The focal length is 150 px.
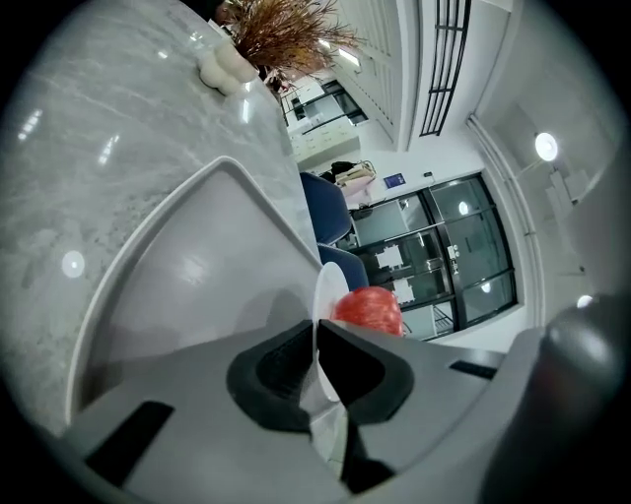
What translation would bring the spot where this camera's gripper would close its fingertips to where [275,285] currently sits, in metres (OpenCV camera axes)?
(-0.057, -0.009, 0.070)

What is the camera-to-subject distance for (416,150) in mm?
2772

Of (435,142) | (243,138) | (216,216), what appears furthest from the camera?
(435,142)

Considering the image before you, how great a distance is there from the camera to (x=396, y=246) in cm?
317.1

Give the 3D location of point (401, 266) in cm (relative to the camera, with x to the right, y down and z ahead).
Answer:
(198.1, 36.1, 311.2)

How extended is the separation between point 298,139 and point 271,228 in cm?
437.5

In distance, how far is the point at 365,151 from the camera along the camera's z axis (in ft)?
10.543

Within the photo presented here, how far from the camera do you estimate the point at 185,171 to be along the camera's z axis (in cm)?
11.1

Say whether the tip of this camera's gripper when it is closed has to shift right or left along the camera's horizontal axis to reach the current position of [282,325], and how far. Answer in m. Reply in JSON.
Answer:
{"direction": "left", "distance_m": 0.047}

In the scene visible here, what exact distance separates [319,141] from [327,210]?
3.543 metres

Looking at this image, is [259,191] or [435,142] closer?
[259,191]

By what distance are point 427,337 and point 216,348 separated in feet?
14.223

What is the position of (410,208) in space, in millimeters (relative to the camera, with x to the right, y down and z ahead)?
(2262, -1002, 3105)

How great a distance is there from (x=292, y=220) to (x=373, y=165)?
11.221 feet

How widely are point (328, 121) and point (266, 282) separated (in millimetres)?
5285

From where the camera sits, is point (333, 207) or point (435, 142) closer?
point (333, 207)

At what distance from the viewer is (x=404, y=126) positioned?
7.298 feet

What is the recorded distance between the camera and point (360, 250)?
3.481 m

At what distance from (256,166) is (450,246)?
3.927 m

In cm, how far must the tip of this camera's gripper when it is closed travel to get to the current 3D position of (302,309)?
11.7

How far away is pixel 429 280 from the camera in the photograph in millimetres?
2864

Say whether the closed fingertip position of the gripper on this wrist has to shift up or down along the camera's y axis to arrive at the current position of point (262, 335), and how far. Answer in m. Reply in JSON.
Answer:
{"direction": "down", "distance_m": 0.034}

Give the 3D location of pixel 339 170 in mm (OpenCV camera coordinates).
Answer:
(523, -1677, 2892)

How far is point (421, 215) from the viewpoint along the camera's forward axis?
3.006 meters

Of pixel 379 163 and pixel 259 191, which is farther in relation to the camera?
pixel 379 163

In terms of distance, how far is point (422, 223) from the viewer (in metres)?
2.987

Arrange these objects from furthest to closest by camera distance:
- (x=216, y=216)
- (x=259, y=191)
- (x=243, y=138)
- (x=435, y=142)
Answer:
(x=435, y=142), (x=243, y=138), (x=259, y=191), (x=216, y=216)
